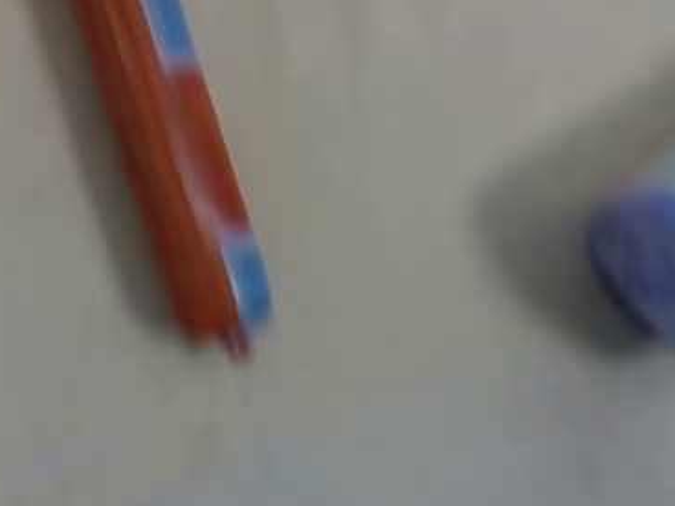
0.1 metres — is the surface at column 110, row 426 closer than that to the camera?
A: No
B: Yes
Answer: A: No
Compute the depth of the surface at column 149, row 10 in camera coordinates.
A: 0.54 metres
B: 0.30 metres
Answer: B: 0.30 metres
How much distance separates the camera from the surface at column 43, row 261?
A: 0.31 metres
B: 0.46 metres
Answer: A: 0.31 metres
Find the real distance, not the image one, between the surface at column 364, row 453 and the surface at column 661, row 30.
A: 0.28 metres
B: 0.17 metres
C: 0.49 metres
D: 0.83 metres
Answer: B: 0.17 metres
